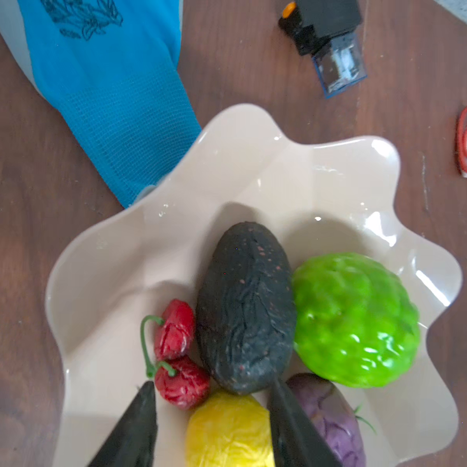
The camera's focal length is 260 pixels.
Question: Turn this picture through a half turn: is the green knobbly ball then on the right or left of it?
Answer: left

Question: If the gripper and the blue glove were listed in the camera's left-to-right order, would the blue glove come first?
Answer: yes

Question: Reading the image from its left edge, does the blue glove come later than the dark avocado?
Answer: no

Question: Using pixel coordinates with the origin at the top-left corner, does the green knobbly ball have a smaller x value than the dark avocado?
Answer: no

